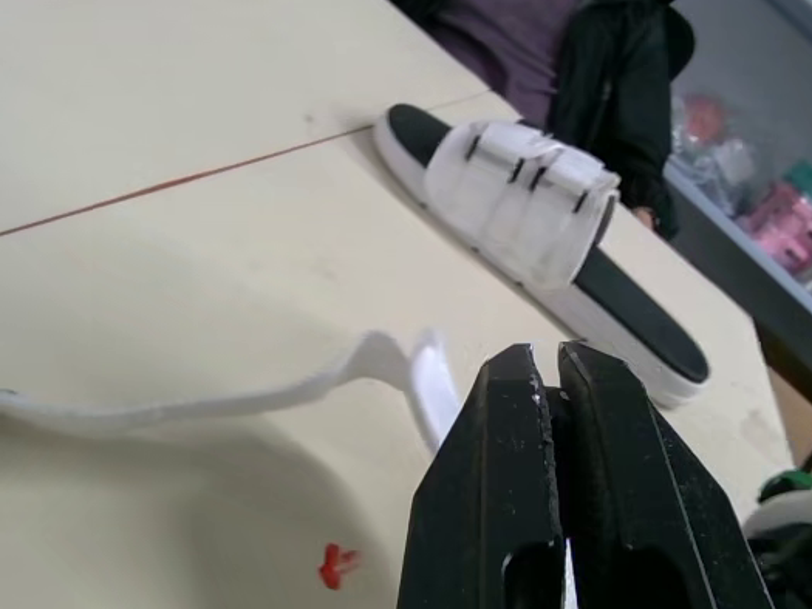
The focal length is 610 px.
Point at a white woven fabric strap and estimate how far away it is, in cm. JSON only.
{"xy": [525, 197], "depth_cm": 35.1}
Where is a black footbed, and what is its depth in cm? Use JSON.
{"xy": [421, 132], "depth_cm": 38.8}
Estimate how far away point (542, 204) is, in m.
0.351
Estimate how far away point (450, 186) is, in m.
0.353
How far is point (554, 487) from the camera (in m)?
0.063
